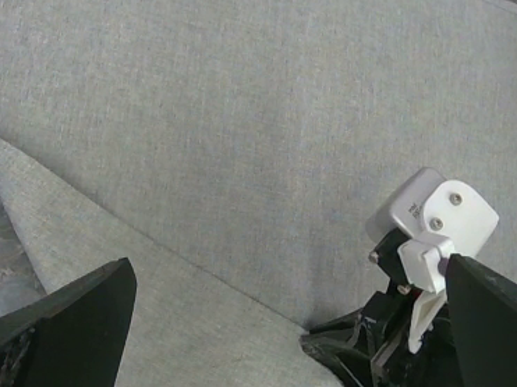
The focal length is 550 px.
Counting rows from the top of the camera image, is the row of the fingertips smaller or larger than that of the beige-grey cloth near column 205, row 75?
Larger.
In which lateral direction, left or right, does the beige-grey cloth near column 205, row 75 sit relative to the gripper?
Left.
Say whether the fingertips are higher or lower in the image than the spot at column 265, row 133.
Lower.
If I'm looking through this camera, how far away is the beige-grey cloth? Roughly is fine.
Around 39 centimeters.
